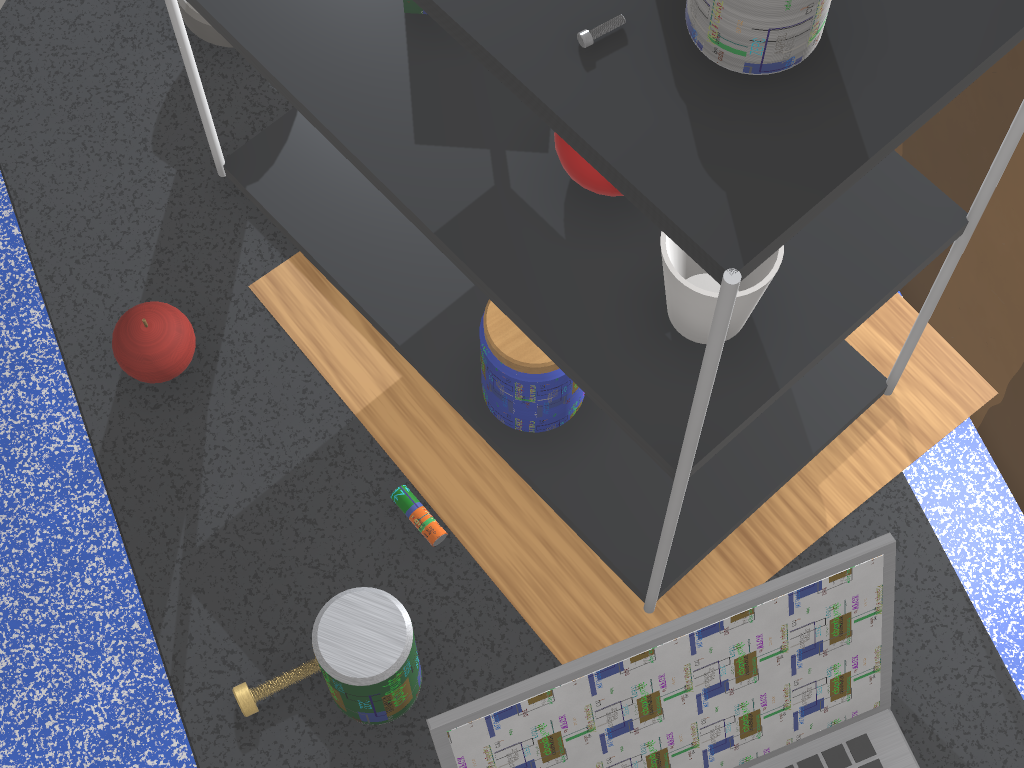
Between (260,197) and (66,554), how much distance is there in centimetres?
69.9

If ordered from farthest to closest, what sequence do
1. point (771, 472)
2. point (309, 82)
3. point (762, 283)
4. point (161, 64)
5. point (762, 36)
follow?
point (161, 64), point (771, 472), point (309, 82), point (762, 283), point (762, 36)

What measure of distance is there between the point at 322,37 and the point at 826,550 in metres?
0.518

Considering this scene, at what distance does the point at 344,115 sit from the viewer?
1.102 metres

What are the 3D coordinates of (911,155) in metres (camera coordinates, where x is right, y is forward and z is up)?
(0.434, 1.869, 0.248)

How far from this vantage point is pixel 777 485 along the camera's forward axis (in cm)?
127.1

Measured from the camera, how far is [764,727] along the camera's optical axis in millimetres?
1164

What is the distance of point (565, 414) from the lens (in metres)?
1.269

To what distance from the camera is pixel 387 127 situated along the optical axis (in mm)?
1099

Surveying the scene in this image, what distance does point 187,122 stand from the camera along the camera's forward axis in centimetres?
141.8

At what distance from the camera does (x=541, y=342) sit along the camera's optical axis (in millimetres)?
1043

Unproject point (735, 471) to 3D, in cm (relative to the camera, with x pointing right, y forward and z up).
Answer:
(16.6, 127.5, -6.5)

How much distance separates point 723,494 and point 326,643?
327 millimetres

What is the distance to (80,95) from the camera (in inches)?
56.25

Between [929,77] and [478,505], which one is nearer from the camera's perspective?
[929,77]

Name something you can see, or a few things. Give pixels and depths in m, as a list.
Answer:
- battery [418, 515]: 1.265 m
- can [368, 655]: 1.113 m

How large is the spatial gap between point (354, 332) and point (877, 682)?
47.4cm

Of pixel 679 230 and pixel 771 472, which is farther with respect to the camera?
pixel 771 472
